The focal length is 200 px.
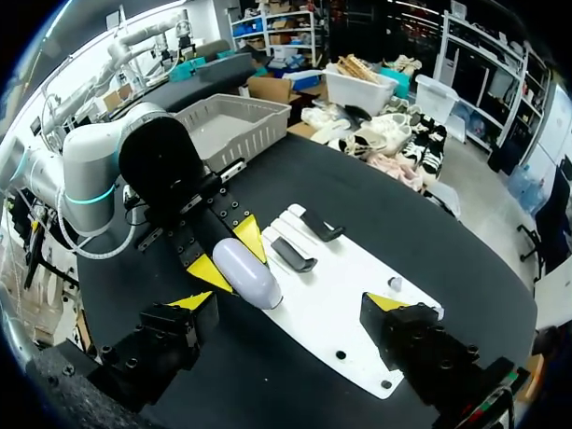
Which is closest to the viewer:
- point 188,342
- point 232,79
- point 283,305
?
point 188,342

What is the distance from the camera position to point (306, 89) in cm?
176.2

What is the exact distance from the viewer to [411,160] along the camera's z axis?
678 millimetres

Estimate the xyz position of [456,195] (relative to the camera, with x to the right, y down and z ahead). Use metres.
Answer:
(1.436, -0.182, 1.194)

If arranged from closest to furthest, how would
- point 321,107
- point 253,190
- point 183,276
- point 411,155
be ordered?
point 183,276 < point 253,190 < point 411,155 < point 321,107

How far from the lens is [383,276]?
9.56 inches

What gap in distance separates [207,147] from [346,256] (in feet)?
1.466

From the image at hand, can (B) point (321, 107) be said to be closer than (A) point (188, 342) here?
No

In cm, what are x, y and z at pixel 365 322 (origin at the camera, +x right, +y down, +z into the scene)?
(4.5, 6.1, 9.3)

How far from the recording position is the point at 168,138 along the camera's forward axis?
5.17 inches

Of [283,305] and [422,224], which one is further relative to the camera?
[422,224]

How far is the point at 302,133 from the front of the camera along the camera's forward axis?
891 mm

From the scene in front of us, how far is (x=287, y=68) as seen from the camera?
2.629m

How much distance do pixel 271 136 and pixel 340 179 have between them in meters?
0.192

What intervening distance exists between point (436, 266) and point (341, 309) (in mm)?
178

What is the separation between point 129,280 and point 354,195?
463 millimetres

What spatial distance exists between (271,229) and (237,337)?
0.553ft

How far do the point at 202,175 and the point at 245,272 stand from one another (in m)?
0.106

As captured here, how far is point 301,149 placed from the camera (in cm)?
43.5

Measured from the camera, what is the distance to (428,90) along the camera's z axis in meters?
0.787

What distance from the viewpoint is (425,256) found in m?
0.257

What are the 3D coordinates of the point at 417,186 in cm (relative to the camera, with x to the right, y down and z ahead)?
(44.6, -9.9, 55.9)

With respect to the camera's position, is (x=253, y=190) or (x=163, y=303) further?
(x=253, y=190)
